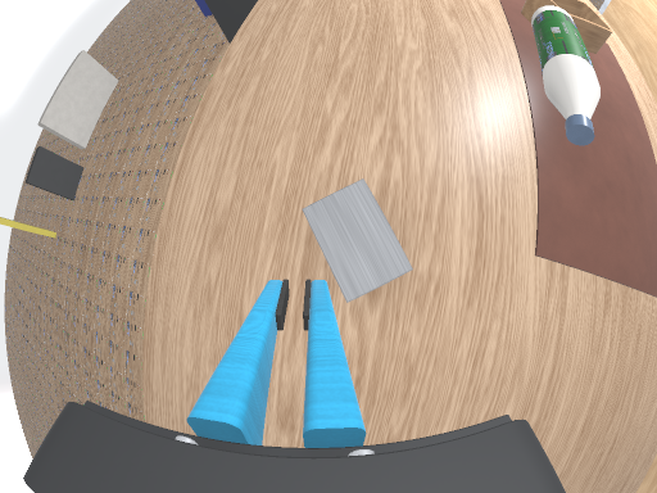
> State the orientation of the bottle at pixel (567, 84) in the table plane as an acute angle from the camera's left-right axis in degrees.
69 deg.
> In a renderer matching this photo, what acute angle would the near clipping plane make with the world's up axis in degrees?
78 deg.
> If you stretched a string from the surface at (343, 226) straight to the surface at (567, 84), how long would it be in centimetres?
25.6 centimetres.
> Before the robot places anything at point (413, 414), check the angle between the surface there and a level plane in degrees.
0 deg.
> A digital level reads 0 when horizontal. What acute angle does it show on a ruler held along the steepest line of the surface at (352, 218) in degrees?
0 deg.
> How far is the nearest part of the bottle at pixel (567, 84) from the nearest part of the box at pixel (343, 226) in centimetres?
19.6 centimetres.
